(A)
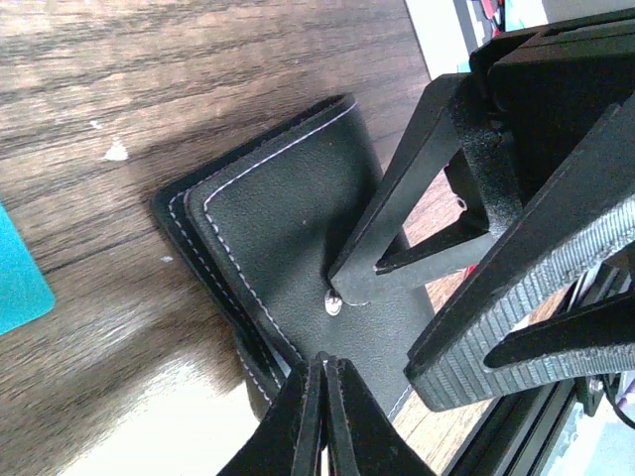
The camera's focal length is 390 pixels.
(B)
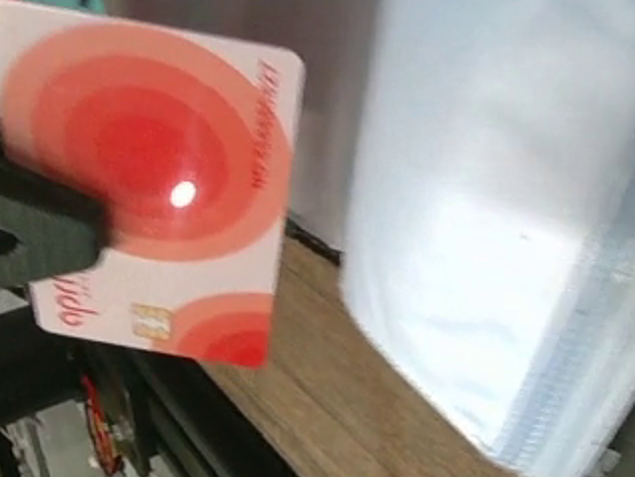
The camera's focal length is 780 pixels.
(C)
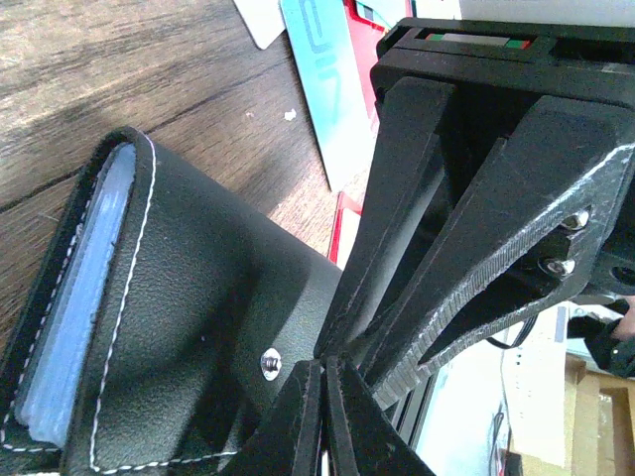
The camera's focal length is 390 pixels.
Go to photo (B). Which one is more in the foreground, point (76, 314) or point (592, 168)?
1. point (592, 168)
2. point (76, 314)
1. point (592, 168)

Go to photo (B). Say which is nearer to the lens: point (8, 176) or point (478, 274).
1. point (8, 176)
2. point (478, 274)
2. point (478, 274)

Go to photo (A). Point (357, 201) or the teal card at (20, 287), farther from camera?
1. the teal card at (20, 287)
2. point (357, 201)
2. point (357, 201)

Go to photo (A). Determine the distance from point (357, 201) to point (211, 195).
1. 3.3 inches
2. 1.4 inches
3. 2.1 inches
3. 2.1 inches

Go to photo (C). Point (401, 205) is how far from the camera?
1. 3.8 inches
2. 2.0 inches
1. 3.8 inches

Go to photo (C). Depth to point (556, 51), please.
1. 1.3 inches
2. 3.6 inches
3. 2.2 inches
2. 3.6 inches

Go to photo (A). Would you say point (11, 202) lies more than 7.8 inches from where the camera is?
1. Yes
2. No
2. No

